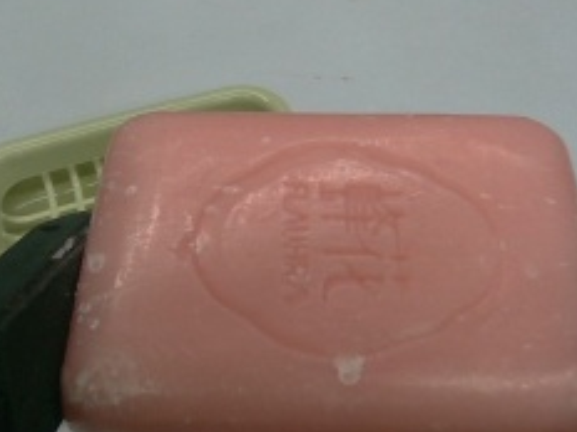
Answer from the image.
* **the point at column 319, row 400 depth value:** 0.07 meters
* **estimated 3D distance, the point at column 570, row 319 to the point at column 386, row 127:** 0.04 meters
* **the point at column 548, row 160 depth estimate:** 0.08 meters
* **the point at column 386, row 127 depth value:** 0.09 meters
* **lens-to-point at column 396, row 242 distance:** 0.08 meters
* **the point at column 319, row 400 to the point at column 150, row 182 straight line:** 0.04 meters
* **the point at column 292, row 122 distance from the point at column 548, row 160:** 0.04 meters
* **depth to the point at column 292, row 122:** 0.09 meters
